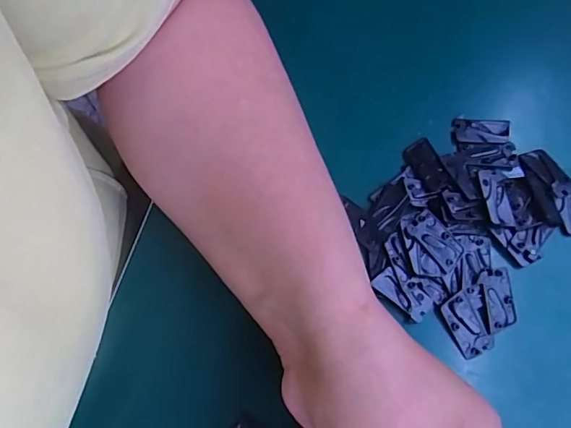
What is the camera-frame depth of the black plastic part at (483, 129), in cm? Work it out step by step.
Edge pixels: (451, 130), (509, 132)
Physical size across the view ≈ 3.6 cm
Size in pixels = sqrt((509 - 451)^2 + (132 - 130)^2) = 58 px
Focal length ≈ 490 px
Distance = focal length * physical size / size in pixels = 490 * 3.6 / 58 = 30.4 cm
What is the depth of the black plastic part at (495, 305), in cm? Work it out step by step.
Edge pixels: (487, 269), (501, 330)
Physical size across the view ≈ 3.5 cm
Size in pixels = sqrt((501 - 487)^2 + (330 - 269)^2) = 63 px
Distance = focal length * physical size / size in pixels = 490 * 3.5 / 63 = 27.2 cm
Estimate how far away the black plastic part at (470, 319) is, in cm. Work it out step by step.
Edge pixels: (454, 295), (479, 355)
Physical size across the view ≈ 3.5 cm
Size in pixels = sqrt((479 - 454)^2 + (355 - 295)^2) = 65 px
Distance = focal length * physical size / size in pixels = 490 * 3.5 / 65 = 26.4 cm
